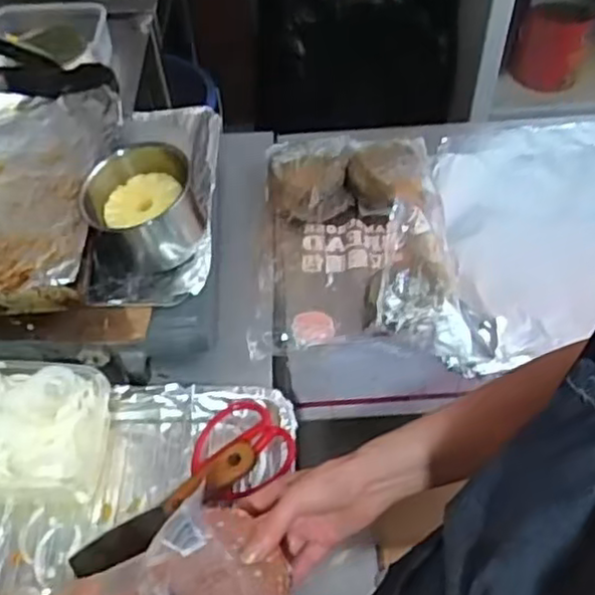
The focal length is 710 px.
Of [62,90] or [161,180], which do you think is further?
[62,90]

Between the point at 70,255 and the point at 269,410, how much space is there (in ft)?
0.828

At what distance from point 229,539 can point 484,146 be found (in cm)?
59.2

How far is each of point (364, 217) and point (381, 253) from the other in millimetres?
64

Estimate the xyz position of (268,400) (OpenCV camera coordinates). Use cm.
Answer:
(-3.0, 10.7, 73.5)

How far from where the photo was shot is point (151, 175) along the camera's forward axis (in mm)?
740

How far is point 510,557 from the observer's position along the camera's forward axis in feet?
0.967

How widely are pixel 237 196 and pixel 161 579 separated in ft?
1.888

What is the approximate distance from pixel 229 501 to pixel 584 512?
453 mm

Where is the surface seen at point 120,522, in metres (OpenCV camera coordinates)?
(-0.174, 0.221, 0.690)

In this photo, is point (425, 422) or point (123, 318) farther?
point (123, 318)

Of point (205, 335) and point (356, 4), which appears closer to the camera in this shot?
point (205, 335)

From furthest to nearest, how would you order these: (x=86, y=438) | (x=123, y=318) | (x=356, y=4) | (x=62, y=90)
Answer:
(x=356, y=4)
(x=62, y=90)
(x=123, y=318)
(x=86, y=438)

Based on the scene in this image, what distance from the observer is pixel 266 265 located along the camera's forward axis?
2.603 feet

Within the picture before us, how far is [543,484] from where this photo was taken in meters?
0.294

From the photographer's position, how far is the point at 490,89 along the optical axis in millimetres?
1338

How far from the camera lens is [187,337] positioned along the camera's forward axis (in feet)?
2.413

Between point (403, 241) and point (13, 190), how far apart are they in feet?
1.355

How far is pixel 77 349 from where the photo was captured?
73.0cm

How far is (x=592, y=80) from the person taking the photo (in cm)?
142.6

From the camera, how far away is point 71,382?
27.41 inches

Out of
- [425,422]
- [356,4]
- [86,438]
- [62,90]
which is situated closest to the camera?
[425,422]

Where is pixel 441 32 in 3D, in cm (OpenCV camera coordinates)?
(28.1, -51.6, 139.9)
